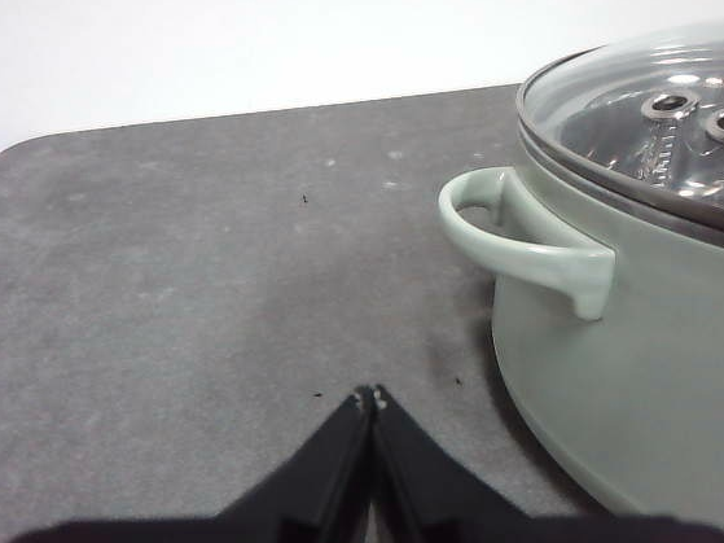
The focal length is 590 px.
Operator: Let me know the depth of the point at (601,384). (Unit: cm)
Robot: About 19.5 centimetres
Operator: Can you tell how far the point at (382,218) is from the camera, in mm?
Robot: About 472 millimetres
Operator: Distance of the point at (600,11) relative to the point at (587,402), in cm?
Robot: About 67.2 centimetres
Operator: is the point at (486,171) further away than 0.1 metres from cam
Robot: Yes
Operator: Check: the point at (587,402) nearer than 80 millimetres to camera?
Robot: No
